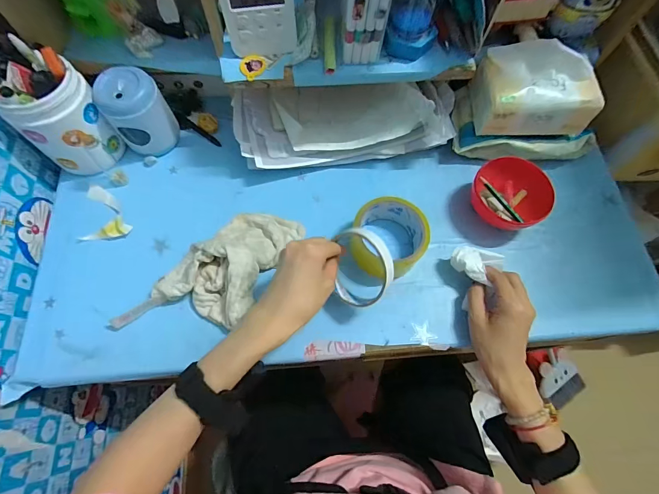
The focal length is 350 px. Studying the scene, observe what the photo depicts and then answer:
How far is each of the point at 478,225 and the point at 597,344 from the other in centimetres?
118.3

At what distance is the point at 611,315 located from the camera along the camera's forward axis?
0.479 m

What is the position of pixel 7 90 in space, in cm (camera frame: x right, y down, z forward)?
(-33.5, -16.3, 36.0)

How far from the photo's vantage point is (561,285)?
528 millimetres

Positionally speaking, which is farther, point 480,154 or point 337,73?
point 480,154

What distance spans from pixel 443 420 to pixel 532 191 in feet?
1.416

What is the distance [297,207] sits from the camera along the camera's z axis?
1.563 ft

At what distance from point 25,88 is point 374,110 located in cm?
40.0

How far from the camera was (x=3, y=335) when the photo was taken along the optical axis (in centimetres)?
39.3

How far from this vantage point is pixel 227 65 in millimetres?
381

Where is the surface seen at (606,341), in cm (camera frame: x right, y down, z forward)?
(100.1, 34.3, 125.0)

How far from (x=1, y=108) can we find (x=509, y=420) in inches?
25.38

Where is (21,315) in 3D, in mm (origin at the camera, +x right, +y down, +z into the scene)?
(-367, 82, 412)

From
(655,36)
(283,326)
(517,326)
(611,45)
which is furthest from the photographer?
(655,36)

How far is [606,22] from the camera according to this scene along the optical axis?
446mm

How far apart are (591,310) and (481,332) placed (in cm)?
24.1

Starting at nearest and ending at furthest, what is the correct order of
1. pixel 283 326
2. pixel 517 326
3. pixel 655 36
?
pixel 283 326, pixel 517 326, pixel 655 36

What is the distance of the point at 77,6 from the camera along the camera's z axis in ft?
1.335

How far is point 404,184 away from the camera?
1.631ft

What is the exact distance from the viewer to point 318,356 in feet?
1.313

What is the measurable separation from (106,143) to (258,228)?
0.768 ft

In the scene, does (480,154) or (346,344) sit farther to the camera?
(480,154)

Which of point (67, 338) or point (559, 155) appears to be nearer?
point (67, 338)
